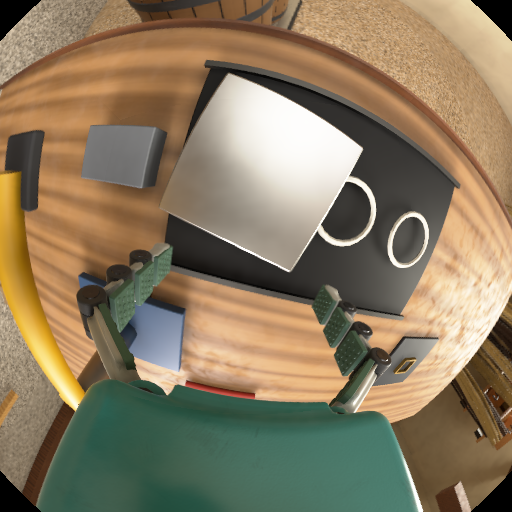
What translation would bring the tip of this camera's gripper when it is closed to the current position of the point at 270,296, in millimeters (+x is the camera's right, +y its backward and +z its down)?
(23, -69, 27)

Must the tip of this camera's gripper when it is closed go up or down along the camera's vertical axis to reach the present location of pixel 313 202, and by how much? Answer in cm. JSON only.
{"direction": "up", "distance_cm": 6.4}

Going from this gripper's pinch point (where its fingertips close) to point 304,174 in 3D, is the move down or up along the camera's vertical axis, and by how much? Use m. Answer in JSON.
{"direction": "up", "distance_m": 0.086}

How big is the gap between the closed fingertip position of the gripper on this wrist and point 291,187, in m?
0.09

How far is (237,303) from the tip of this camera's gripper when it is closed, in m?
0.10

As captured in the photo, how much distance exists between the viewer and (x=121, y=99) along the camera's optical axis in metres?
0.14

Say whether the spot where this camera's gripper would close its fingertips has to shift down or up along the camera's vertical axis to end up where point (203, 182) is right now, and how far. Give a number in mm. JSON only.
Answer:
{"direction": "up", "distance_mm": 79}

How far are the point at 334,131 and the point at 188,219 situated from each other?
152 millimetres

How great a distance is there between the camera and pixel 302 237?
0.585 ft

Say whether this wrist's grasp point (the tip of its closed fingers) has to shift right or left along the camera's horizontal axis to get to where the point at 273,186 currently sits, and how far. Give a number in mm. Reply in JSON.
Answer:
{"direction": "right", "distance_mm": 22}

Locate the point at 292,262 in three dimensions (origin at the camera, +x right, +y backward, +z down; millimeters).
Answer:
(34, -187, 6)

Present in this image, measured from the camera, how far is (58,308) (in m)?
0.25

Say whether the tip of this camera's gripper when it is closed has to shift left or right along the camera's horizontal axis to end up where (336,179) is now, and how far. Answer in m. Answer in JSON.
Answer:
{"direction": "right", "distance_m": 0.078}

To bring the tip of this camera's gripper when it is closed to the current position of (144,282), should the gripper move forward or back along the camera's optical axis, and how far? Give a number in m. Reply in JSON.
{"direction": "back", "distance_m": 0.048}

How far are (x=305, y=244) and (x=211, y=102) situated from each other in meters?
0.15

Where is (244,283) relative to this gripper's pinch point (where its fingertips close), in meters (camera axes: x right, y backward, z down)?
(-0.005, -0.065, 0.012)

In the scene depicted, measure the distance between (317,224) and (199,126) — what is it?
135 millimetres

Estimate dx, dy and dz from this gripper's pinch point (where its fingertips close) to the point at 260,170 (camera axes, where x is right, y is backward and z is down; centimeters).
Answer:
(1.1, -0.8, -8.8)

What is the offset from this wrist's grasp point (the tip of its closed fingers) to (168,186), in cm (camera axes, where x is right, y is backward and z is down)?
(-7.0, -1.0, -7.8)

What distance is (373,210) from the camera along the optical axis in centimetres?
17.8
